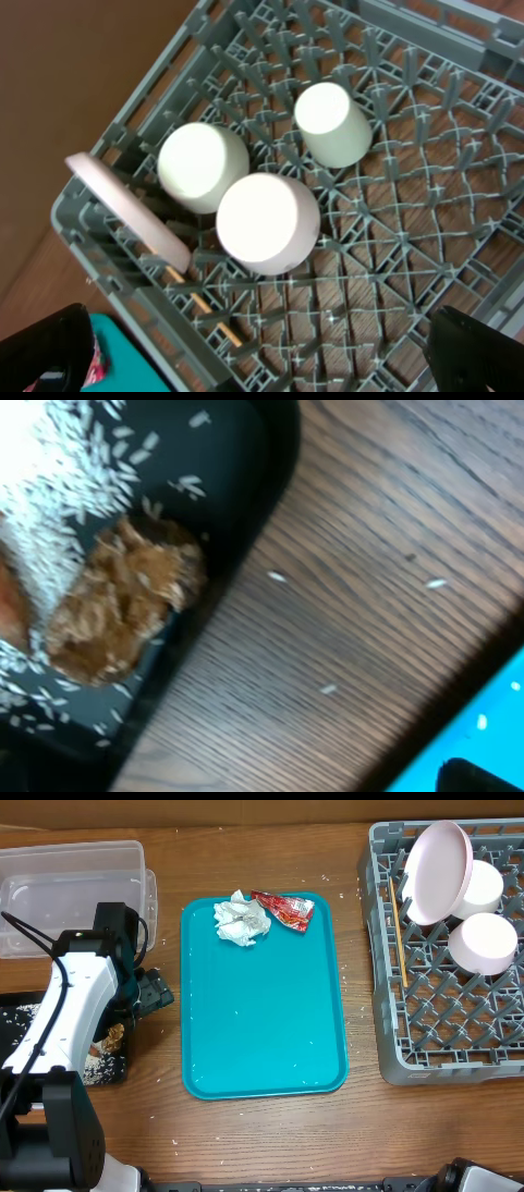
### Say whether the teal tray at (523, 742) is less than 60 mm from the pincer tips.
No.

